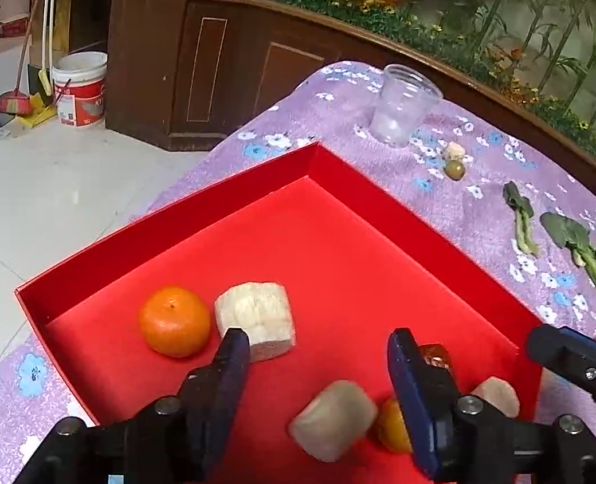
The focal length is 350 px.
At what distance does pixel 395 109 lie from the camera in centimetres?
38.1

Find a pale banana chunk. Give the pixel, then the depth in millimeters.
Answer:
[256,320], 153 millimeters

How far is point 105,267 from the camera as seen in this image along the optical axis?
0.160m

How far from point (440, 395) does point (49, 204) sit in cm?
147.1

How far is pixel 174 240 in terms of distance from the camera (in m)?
0.198

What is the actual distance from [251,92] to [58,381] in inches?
57.47

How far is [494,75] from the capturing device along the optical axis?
1.109 m

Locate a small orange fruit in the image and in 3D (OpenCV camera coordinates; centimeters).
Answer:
(393,426), at (4.3, 8.6, 14.3)

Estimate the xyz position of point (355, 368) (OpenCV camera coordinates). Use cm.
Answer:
(3.2, 7.1, 18.6)

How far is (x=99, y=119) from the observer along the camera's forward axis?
1533 mm

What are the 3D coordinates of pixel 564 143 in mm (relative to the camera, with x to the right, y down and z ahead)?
(1071, -406, 1084)

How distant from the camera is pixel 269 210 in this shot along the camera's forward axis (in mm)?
250

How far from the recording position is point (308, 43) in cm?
120.3

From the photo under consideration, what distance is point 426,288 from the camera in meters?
0.246

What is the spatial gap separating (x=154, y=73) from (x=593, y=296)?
158.5 centimetres

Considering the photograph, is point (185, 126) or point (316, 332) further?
point (185, 126)

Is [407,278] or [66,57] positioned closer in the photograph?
[407,278]

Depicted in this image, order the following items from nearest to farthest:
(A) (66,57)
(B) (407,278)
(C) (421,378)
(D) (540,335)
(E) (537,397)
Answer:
1. (C) (421,378)
2. (D) (540,335)
3. (E) (537,397)
4. (B) (407,278)
5. (A) (66,57)

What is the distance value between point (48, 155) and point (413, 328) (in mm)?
1708
